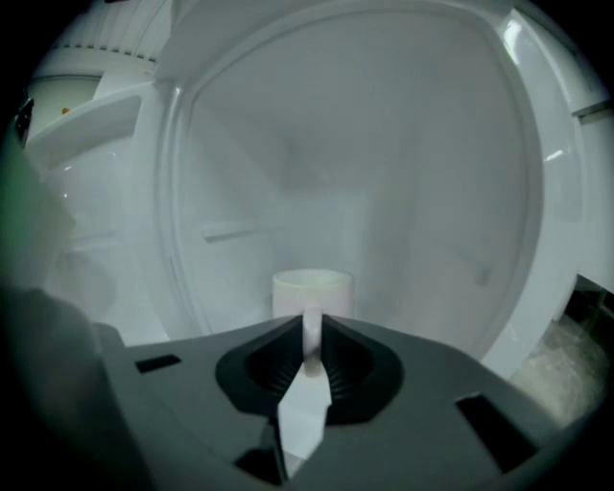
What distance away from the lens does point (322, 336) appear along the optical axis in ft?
0.32

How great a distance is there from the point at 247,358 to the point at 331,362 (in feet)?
0.21

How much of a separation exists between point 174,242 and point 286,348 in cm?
14.7

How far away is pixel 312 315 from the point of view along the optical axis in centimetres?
10.5

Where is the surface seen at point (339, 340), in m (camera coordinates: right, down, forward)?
(0.019, 0.060, 0.080)

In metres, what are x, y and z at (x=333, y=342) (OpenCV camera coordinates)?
(0.016, 0.066, 0.086)

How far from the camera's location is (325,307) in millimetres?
116

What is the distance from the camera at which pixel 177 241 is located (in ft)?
0.39

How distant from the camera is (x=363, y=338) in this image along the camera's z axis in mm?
68

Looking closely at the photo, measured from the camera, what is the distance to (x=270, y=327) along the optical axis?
8.5cm

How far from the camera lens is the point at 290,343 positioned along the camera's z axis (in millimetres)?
83

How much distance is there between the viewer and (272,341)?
0.225 feet

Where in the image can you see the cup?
(316,289)
